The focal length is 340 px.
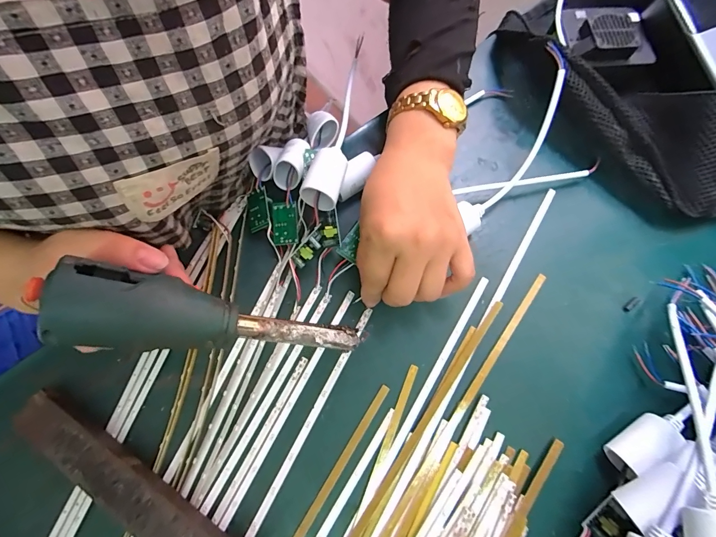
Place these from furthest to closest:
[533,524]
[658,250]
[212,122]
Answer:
[658,250]
[533,524]
[212,122]

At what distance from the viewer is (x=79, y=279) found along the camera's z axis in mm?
161

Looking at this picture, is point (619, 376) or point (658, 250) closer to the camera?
point (619, 376)

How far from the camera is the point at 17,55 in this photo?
14.4 centimetres

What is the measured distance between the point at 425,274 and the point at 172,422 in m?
0.220

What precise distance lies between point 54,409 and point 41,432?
0.052 ft

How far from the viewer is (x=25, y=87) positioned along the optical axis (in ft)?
0.490

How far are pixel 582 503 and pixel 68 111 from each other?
0.386m

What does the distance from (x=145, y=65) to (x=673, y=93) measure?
41.9cm

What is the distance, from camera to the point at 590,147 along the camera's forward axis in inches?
12.41

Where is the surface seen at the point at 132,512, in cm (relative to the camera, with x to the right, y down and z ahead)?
(-15.1, 16.3, 23.1)

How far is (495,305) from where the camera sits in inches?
11.27

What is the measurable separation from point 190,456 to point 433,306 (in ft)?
0.718

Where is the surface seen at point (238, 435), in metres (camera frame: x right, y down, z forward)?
(-0.089, 0.125, 0.258)

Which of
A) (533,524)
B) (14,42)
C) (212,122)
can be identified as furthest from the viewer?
(533,524)

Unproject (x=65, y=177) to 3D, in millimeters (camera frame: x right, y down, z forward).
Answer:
(-148, -46, 175)

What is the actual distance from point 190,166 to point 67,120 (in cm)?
5.8

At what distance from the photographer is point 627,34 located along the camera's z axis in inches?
12.19

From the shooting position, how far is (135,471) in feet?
0.790

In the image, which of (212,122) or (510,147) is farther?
(510,147)

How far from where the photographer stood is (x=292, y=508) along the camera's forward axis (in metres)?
0.250

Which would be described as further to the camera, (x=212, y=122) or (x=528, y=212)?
(x=528, y=212)

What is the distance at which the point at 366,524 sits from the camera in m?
0.242
